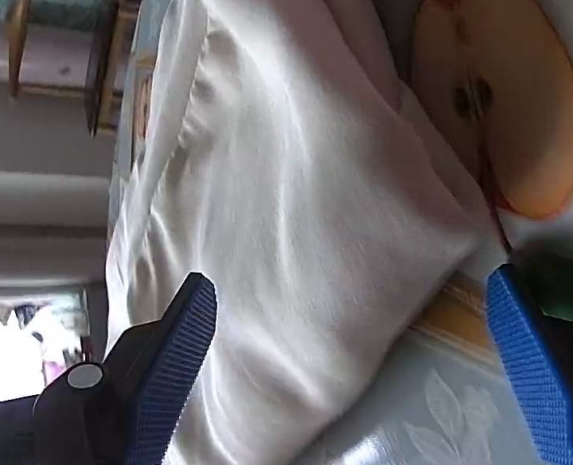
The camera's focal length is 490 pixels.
1. depth of point [493, 145]
1. 0.103 m
2. 0.145 m
1
2. How far apart, point to point, are the small wooden stool seen at [65, 52] and point [399, 288]?
1. 0.891 m
2. 0.417 m
3. 1.903 m
4. 0.195 m
3
3. How far does the camera sit from the small wooden stool seen at [65, 52]?
1. 1.143 m
2. 0.542 m
3. 1.659 m
4. 0.787 m
3
4. Which sits further from the lens, point [376, 7] or point [48, 260]?
1. point [48, 260]
2. point [376, 7]
1
5. Which sits in front relative to the camera, point [383, 350] or point [184, 314]?
1. point [383, 350]
2. point [184, 314]
2
6. Range to point [399, 288]?
1. 0.118 m
2. 0.236 m
1
7. I'm checking: point [366, 296] further than 0.19 m from the camera?
1. Yes
2. No
2
